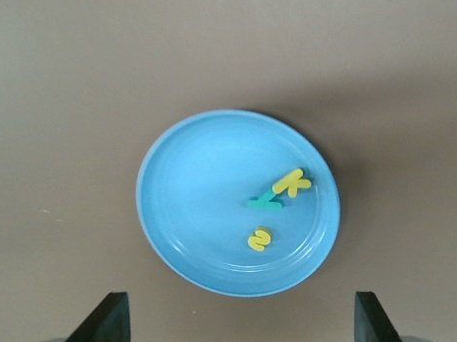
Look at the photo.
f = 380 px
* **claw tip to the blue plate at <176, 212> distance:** 0.24 m
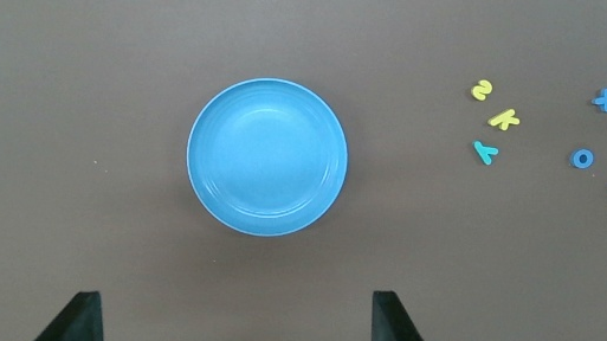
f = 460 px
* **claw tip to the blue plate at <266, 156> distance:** 0.42 m
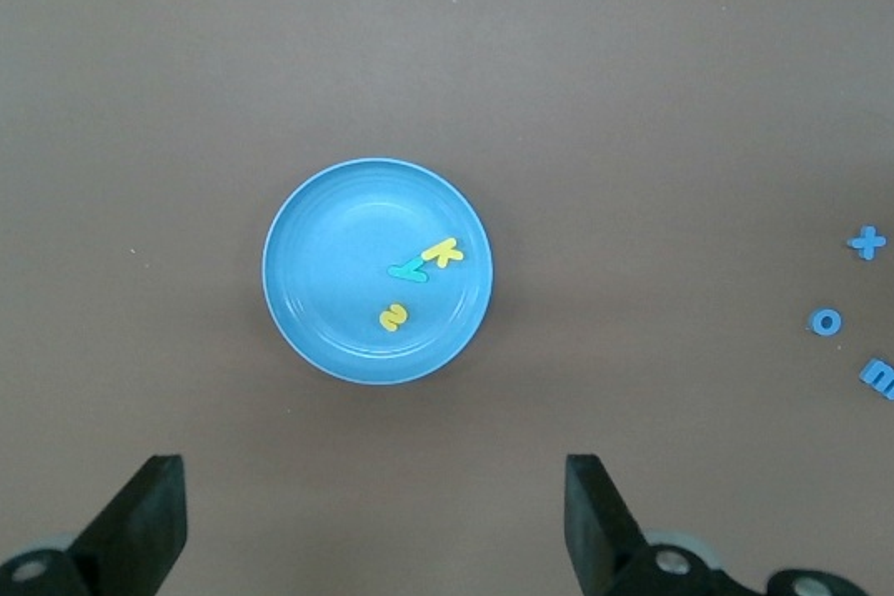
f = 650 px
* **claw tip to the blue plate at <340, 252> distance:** 0.41 m
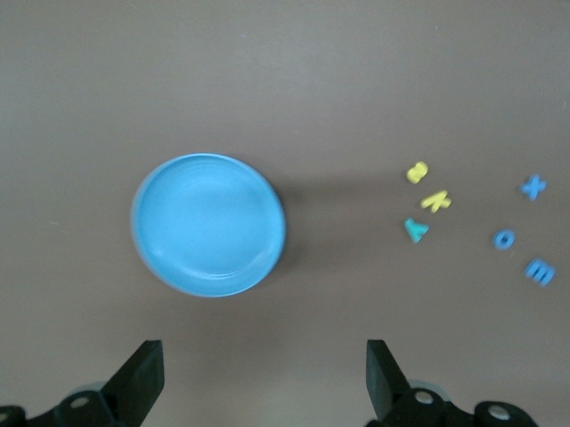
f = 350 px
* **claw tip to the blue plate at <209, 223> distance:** 0.32 m
